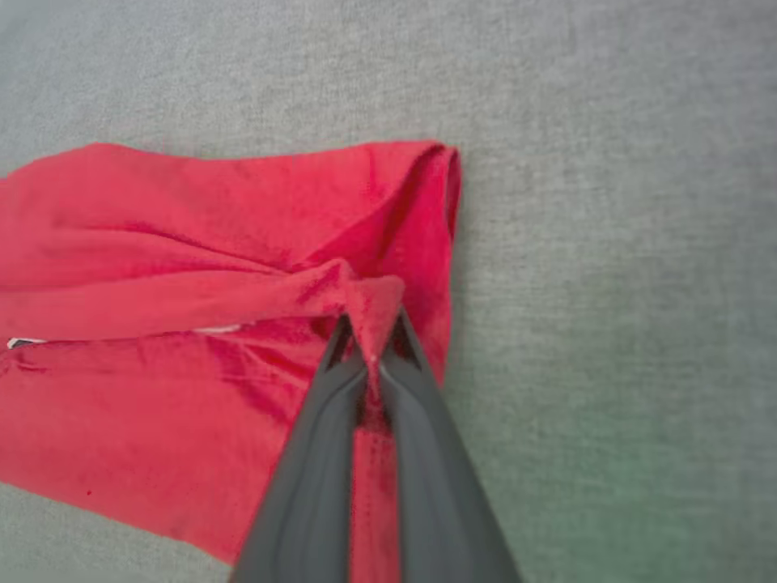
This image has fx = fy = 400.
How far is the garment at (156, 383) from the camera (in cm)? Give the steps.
Actual span ≈ 14.9 cm
Edges: (156, 154), (156, 534)
Span in the image = 534 - 154 = 380 px
Depth = focal length × actual span / span in the image = 400 × 14.9 / 380 = 15.7 cm
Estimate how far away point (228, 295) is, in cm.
13.1
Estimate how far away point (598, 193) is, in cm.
10.3
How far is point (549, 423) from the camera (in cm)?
10.1
